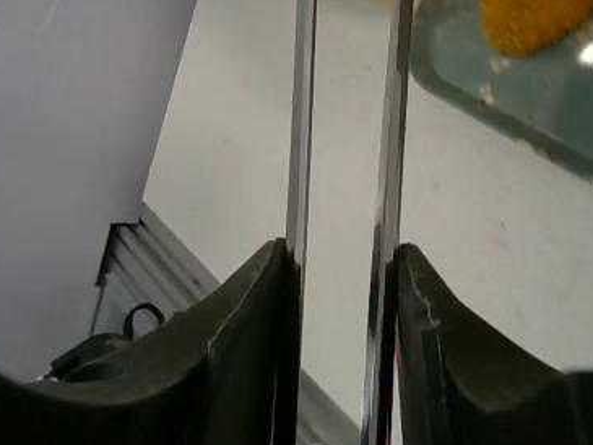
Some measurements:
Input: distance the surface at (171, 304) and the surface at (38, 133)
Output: roughly 0.260 metres
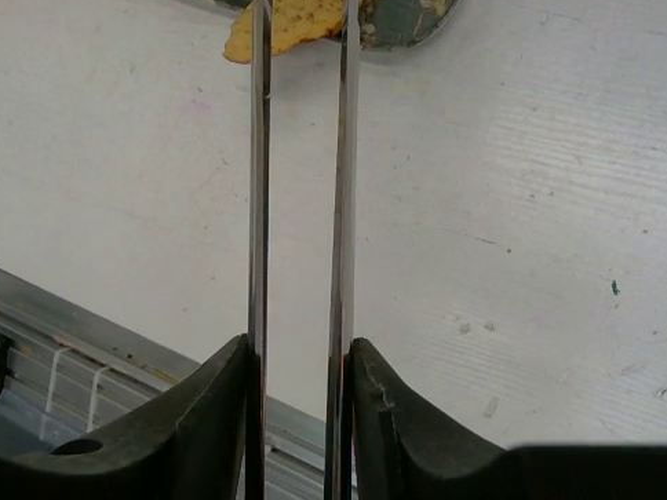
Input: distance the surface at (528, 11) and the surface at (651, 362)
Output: roughly 0.213 metres
